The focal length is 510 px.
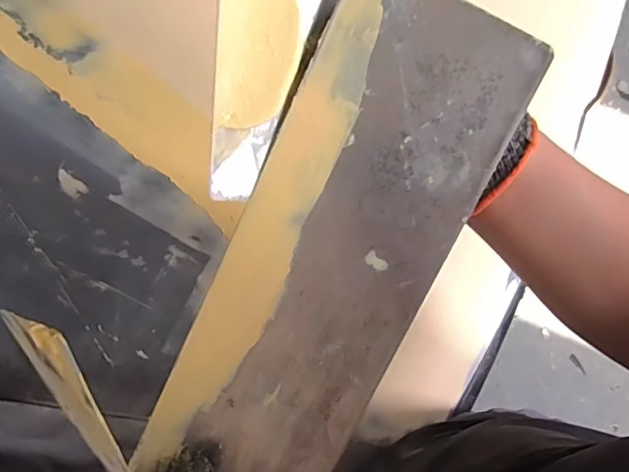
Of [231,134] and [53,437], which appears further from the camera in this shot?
[53,437]

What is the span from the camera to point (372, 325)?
255mm

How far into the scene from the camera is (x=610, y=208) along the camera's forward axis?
291mm

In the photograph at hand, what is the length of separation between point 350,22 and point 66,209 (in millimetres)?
396

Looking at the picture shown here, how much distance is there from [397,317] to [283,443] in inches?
3.60

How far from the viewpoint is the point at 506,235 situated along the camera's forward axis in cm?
29.5

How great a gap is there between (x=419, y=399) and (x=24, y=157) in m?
0.48

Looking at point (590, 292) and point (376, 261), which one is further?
point (590, 292)

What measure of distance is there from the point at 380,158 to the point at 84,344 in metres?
0.37

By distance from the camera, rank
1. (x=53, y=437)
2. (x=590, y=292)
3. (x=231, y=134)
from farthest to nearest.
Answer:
(x=53, y=437) > (x=590, y=292) > (x=231, y=134)

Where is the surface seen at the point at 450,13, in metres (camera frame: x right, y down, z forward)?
(0.062, -0.100, 0.235)

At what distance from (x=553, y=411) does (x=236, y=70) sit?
4.268 feet

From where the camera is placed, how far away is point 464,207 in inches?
9.65

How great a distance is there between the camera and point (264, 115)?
0.24 meters

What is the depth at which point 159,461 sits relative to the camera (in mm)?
274

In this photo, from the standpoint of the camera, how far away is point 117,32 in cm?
58.6

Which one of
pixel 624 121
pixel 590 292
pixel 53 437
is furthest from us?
pixel 624 121

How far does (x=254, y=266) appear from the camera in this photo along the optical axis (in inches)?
10.09

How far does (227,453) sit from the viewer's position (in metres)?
0.27

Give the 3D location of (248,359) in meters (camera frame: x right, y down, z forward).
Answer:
(-0.034, 0.065, 0.264)

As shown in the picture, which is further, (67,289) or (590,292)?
(67,289)

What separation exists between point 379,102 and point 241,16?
71 mm

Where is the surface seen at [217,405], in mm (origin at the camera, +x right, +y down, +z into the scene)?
(-51, 90, 268)
